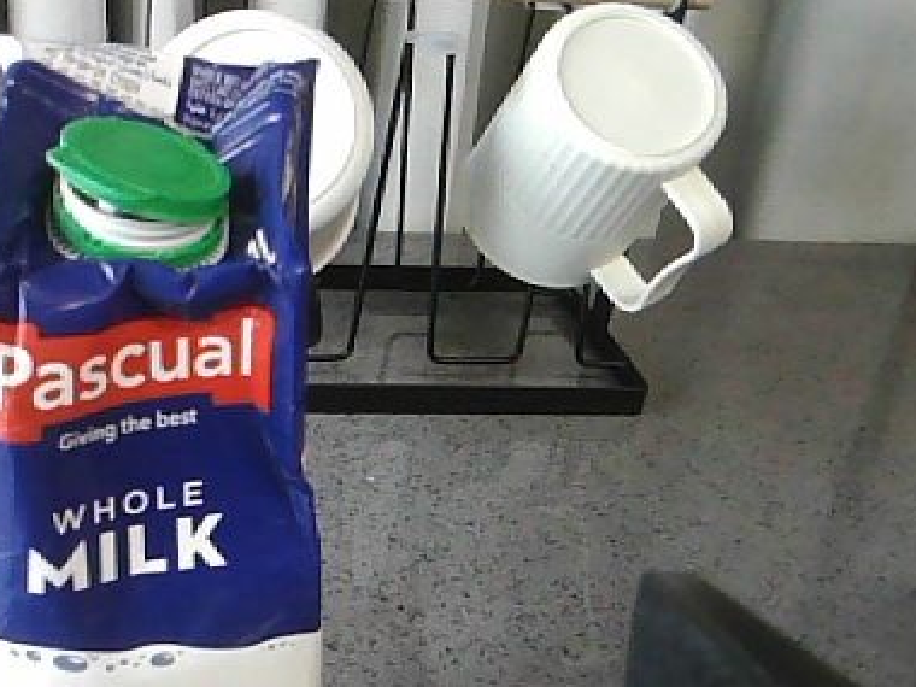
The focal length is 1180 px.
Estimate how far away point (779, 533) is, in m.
0.450
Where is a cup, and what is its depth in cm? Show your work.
Pixel: (613, 112)
Opposite edges: (543, 286), (696, 40)
Apparent size = √((696 - 543)² + (286 - 40)²) = 290 px
Real size ≈ 11.4 cm
Distance = focal length × real size / apparent size = 1180 × 11.4 / 290 = 46.4 cm
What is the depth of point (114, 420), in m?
0.202
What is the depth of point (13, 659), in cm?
21.5
